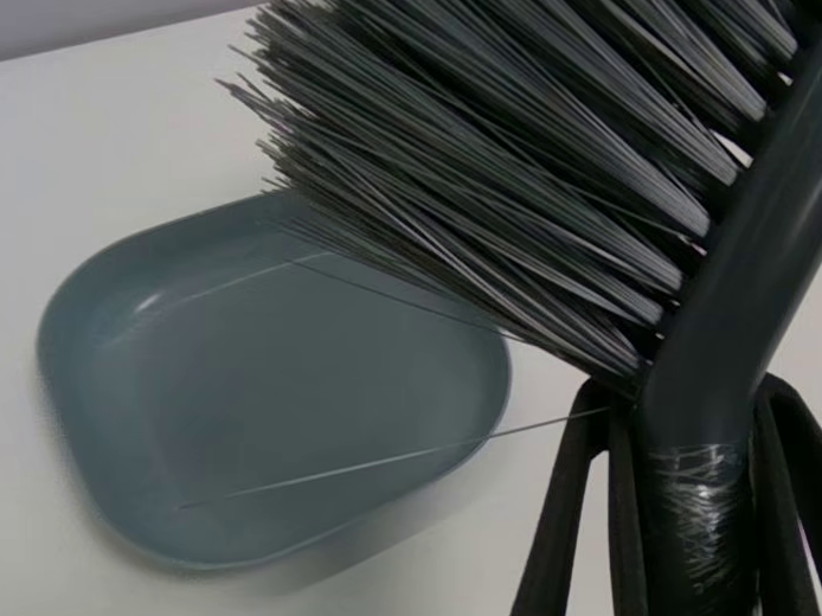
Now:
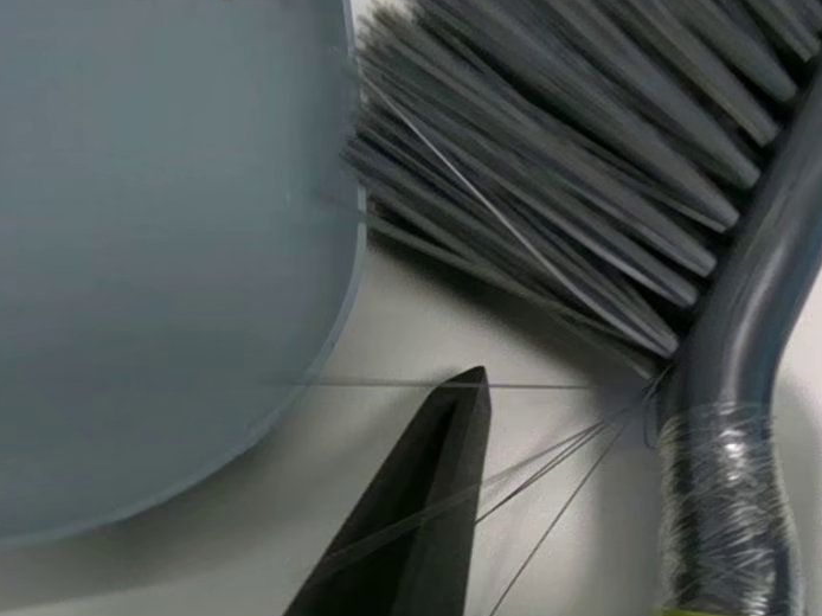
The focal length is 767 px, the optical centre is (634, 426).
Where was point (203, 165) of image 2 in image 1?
[395, 333]
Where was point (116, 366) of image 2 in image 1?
[405, 426]
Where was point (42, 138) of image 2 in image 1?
[321, 346]
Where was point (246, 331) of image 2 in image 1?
[451, 394]
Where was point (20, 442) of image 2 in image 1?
[384, 467]
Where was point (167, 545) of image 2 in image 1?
[459, 490]
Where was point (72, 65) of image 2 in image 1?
[316, 310]
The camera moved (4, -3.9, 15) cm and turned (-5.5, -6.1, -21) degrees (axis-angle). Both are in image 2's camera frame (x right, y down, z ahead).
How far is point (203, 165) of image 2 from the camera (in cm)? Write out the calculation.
Match in image 1: (395, 333)
Lens distortion: small
Corrected for the turn = (395, 333) rotated by (5.5, 6.1, 21) degrees = (538, 197)
Disparity in x = 538 - 203 = 335 px
Pixels from centre = 538 - 634 = -96 px
Depth = (focal length * move right - pixels from centre * move ahead) / disparity = (767 * 4 - (-96) * 15) / 335 = (3068 - (-1440)) / 335 = 4508 / 335 = 13.5 cm
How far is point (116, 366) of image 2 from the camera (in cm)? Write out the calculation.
Match in image 1: (405, 426)
Lens distortion: small
Corrected for the turn = (405, 426) rotated by (5.5, 6.1, 21) degrees = (516, 288)
Disparity in x = 516 - 116 = 400 px
Pixels from centre = 516 - 634 = -118 px
Depth = (focal length * move right - pixels from centre * move ahead) / disparity = (767 * 4 - (-118) * 15) / 400 = (3068 - (-1770)) / 400 = 4838 / 400 = 12.1 cm
